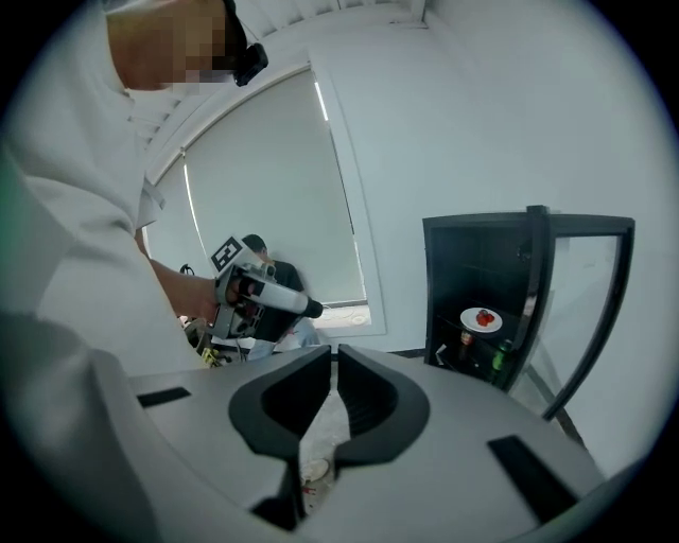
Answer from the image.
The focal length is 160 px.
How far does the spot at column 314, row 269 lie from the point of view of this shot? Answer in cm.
131.4

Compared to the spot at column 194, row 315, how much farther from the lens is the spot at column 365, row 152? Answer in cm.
62.5

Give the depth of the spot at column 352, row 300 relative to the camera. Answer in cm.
133.4

